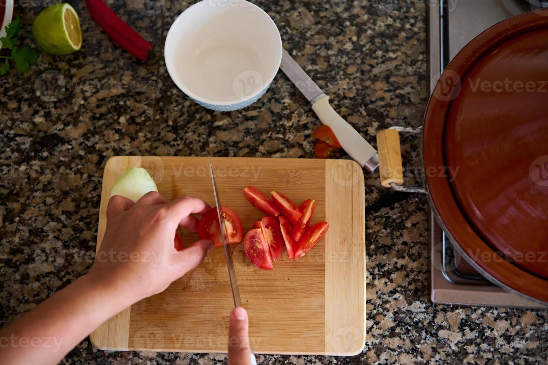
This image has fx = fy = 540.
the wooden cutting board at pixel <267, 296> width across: 23 cm
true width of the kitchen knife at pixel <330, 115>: 2 cm
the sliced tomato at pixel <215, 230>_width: 5 cm
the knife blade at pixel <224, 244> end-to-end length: 16 cm
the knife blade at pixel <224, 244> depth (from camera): 59 cm
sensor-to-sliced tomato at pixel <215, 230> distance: 64 cm
